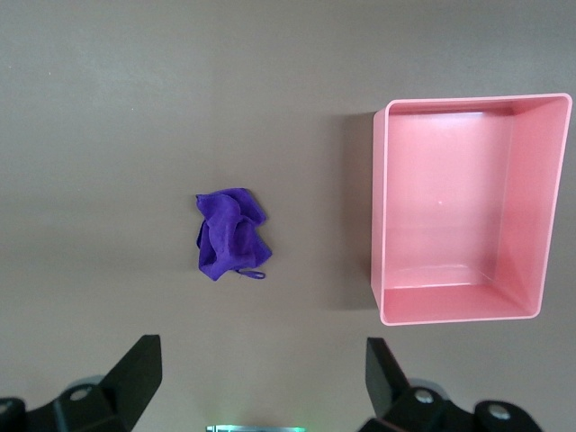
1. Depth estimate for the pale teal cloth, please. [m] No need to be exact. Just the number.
No pale teal cloth visible
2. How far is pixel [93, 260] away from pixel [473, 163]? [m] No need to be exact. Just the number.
0.65
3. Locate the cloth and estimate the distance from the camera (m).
[231, 232], 0.52 m
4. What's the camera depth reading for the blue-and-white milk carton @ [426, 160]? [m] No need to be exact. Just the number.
No blue-and-white milk carton in this image
